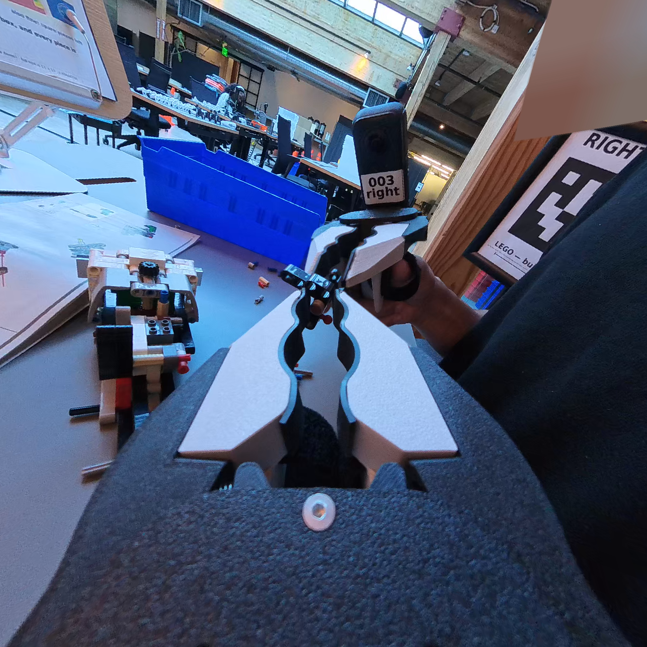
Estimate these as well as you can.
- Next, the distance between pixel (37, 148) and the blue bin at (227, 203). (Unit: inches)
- 14.5 in.
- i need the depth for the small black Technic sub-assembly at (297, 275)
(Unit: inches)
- 5.8 in.
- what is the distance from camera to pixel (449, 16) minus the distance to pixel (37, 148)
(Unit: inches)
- 130.1 in.
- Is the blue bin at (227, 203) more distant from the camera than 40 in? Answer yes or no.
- No.
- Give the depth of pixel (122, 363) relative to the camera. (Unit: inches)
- 6.2 in.
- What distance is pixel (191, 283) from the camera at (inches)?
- 9.1 in.
